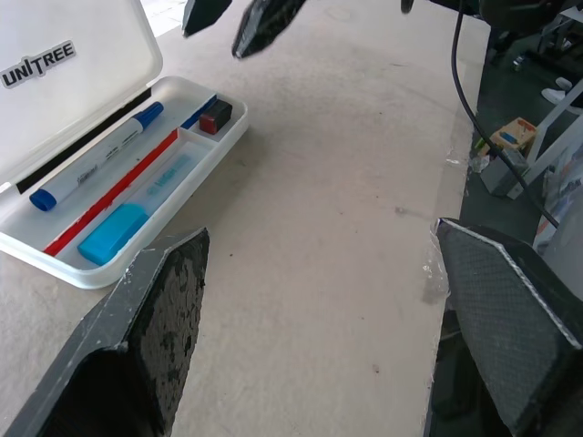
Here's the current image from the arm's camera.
Quick one: the spot at (x=221, y=376) nearer the lens than the blue-capped white marker at (x=89, y=171)? Answer yes or no. -> Yes.
I'm trying to figure out if the blue highlighter at (x=114, y=235) or the spot at (x=530, y=262) is closer to the camera. Which? -> The spot at (x=530, y=262).
What depth does the camera see the thin red marker at (x=114, y=195) at? I need it in meters. -> 0.231 m.
Please tell me the depth of the spot at (x=5, y=96) as seen from the camera. I need it in meters. -> 0.203 m.
